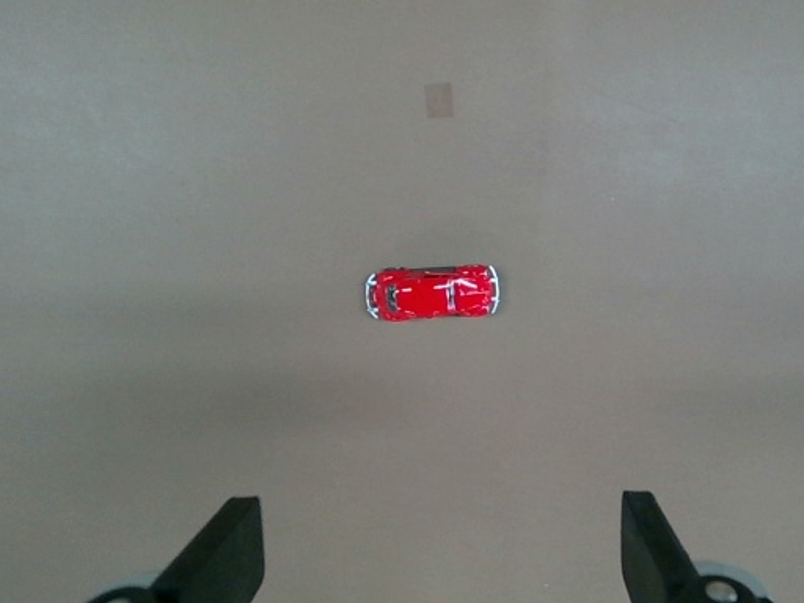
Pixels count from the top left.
length the car please
(Unit: cm) Leave out the unit. 11.9
How wide is the car, so I know how far to open the claw? (Unit: cm) Leave out the unit. 4.4
Depth reading at the car? (Unit: cm) Leave out the unit. 52.6
